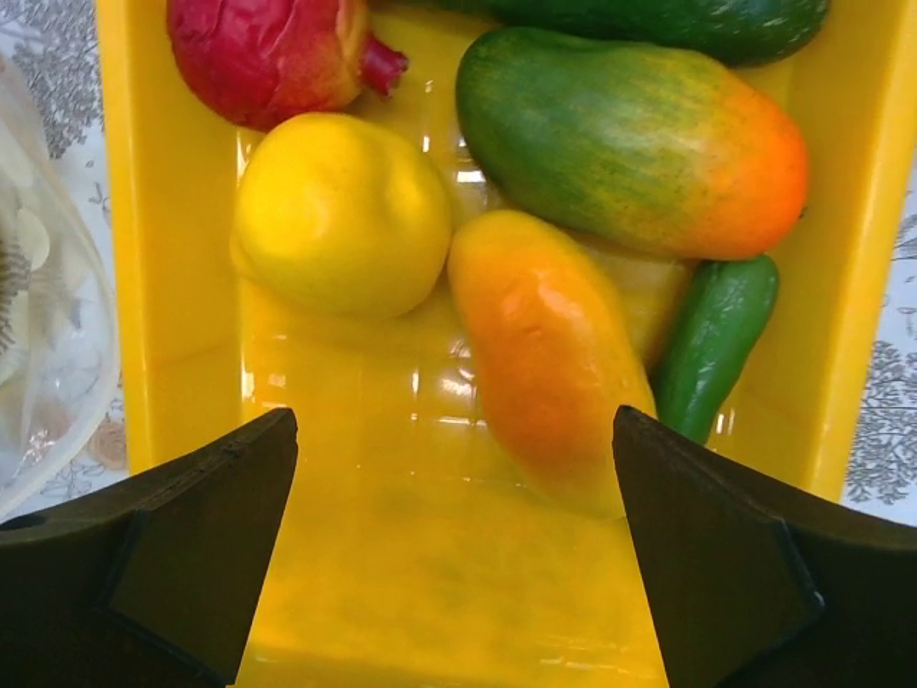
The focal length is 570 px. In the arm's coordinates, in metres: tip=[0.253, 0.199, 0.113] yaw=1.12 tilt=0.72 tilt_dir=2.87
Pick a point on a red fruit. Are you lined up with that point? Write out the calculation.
Red fruit: at (265, 60)
Spot straight below the gripper: (479, 379)
Offset right in the picture ~ -0.064 m
Offset up in the picture ~ 0.103 m
Picture right, in the arm's axes = (cos(yaw), sin(yaw)) = (cos(1.12), sin(1.12)) = (0.436, 0.900)
Picture up, in the arm's axes = (-sin(yaw), cos(yaw)) = (-0.900, 0.436)
Move = offset right * picture right + offset up * picture up = -0.064 * (0.436, 0.900) + 0.103 * (-0.900, 0.436) = (-0.121, -0.013) m
New position = tip + move = (0.253, 0.199) + (-0.121, -0.013) = (0.132, 0.186) m
Length of the move = sqrt((-0.121)**2 + (-0.013)**2) = 0.122 m
Lined up (within 0.02 m)? 0.122 >= 0.02, so no
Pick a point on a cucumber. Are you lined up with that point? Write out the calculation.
Cucumber: at (727, 307)
Spot straight below the gripper: (479, 379)
Offset right in the picture ~ 0.085 m
Offset up in the picture ~ 0.027 m
Picture right, in the arm's axes = (cos(yaw), sin(yaw)) = (cos(1.12), sin(1.12)) = (0.436, 0.900)
Picture up, in the arm's axes = (-sin(yaw), cos(yaw)) = (-0.900, 0.436)
Move = offset right * picture right + offset up * picture up = 0.085 * (0.436, 0.900) + 0.027 * (-0.900, 0.436) = (0.013, 0.088) m
New position = tip + move = (0.253, 0.199) + (0.013, 0.088) = (0.266, 0.287) m
Length of the move = sqrt(0.013**2 + 0.088**2) = 0.089 m
Lined up (within 0.02 m)? 0.089 >= 0.02, so no
